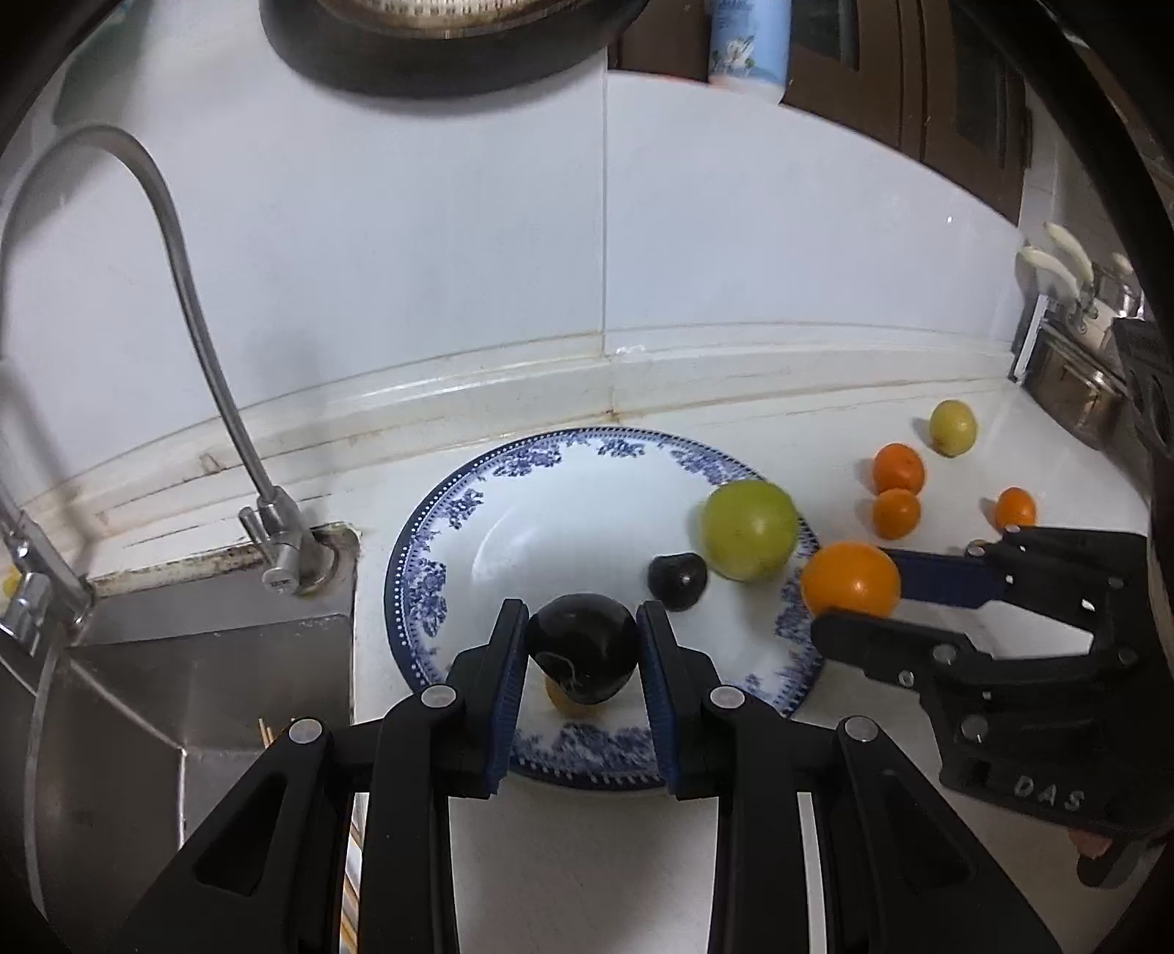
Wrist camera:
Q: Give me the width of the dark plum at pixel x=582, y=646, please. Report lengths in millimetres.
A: 27 millimetres.
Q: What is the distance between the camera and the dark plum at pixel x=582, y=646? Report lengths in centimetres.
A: 10.6 centimetres.
